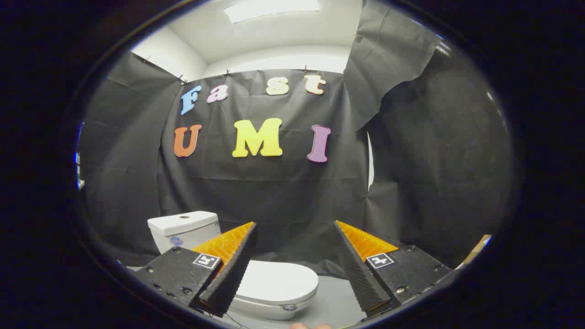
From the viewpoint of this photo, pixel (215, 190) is 106.2 centimetres away.
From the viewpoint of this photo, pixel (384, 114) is 65.1 centimetres away.
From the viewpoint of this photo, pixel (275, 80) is 109.2 centimetres away.
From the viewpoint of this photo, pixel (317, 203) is 110.1 centimetres away.
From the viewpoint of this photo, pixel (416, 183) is 48.6 centimetres away.
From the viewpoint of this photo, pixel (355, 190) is 96.8 centimetres away.
